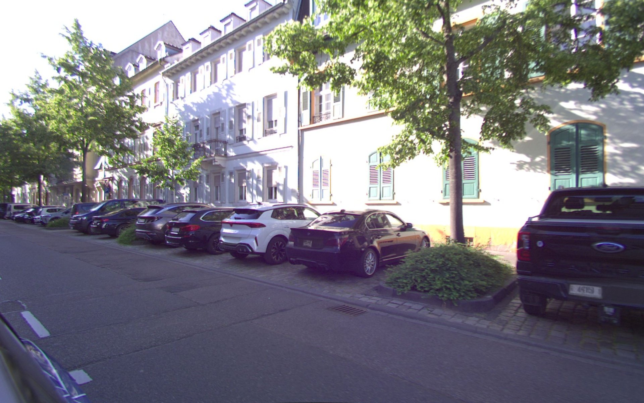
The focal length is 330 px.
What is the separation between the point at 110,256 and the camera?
34.1 ft

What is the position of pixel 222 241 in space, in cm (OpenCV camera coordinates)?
(-250, 105, 884)

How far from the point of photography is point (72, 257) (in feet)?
32.8

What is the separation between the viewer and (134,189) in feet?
97.9

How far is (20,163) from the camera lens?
33.9 metres

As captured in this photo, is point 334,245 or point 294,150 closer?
point 334,245

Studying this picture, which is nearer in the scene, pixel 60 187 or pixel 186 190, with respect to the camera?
pixel 186 190

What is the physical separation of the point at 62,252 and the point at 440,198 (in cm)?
1304

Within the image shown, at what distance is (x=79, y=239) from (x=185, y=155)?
254 inches

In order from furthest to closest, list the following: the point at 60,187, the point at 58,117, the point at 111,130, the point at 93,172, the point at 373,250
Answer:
1. the point at 60,187
2. the point at 93,172
3. the point at 111,130
4. the point at 58,117
5. the point at 373,250

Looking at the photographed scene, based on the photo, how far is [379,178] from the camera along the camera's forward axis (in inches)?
534

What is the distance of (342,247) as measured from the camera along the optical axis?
667 centimetres

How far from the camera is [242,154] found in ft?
63.9

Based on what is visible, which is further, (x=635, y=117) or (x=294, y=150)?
(x=294, y=150)

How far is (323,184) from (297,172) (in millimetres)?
1717

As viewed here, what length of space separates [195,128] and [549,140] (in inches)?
838

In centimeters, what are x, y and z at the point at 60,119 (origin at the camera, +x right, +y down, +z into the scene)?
(-1984, -609, 2590)

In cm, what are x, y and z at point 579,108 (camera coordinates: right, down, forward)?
(736, -251, 940)

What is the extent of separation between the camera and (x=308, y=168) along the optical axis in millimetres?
16181

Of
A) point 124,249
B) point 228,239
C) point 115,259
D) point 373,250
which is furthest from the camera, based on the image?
point 124,249

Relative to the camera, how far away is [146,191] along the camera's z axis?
2816cm

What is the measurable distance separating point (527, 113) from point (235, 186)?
1591cm

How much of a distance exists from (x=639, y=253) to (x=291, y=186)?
14228 millimetres
